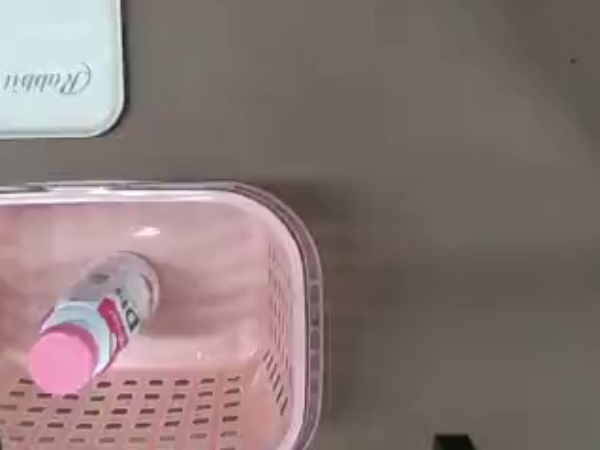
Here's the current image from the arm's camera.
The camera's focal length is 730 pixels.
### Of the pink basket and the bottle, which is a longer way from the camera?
The pink basket is more distant.

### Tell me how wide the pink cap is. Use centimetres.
I'd say 4.2cm.

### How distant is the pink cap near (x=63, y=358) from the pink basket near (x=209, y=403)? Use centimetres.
Somewhere around 17.5cm.

